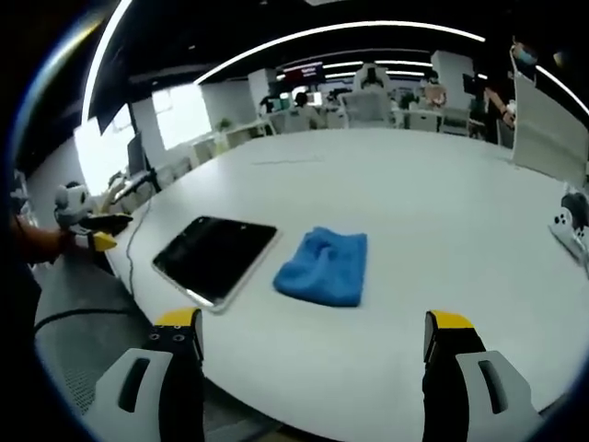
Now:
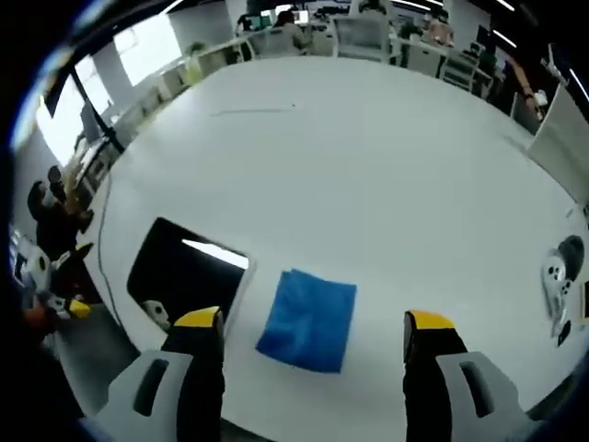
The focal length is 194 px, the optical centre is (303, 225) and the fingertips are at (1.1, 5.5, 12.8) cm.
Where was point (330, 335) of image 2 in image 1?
[347, 270]
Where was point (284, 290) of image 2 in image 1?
[306, 239]
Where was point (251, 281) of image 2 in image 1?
[276, 244]
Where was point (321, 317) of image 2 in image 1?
[338, 257]
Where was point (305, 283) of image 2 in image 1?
[324, 233]
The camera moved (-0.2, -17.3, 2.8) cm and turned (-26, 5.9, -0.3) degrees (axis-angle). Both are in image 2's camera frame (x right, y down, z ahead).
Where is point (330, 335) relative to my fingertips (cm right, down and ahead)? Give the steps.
Same point in image 1: (347, 270)
Lens distortion: too large to triangulate
Depth by eye ≈ 18.7 cm
Right of the camera ≈ 2.9 cm
Down from the camera ≈ 12.0 cm
From the fingertips = (right, down, depth) − fingertips = (2.9, 12.0, 18.7) − (1.1, 5.5, 12.8) = (1.8, 6.5, 5.9) cm
Is that point where the fingertips would close? no
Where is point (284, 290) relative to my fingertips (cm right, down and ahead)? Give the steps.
Same point in image 1: (306, 239)
Lens distortion: small
With the camera's turn undone = (306, 239) rotated by (26, -5.9, 0.3) degrees = (285, 147)
Parallax in y = 147 − 290 = -143 px
Pixels from centre = 147 − 225 = -78 px
Depth = (focal length × move down − pixels from centre × move ahead) / parallax = (194 × (-17.3) − (-78) × 2.8) / (-143) = (-3356.2 − (-218.4)) / (-143) = -3137.8 / (-143) = 21.9 cm
Right of the camera ≈ -2.3 cm
Down from the camera ≈ 7.7 cm
From the fingertips = (right, down, depth) − fingertips = (-2.3, 7.7, 21.9) − (1.1, 5.5, 12.8) = (-3.4, 2.2, 9.1) cm
Is that point where the fingertips would close? no
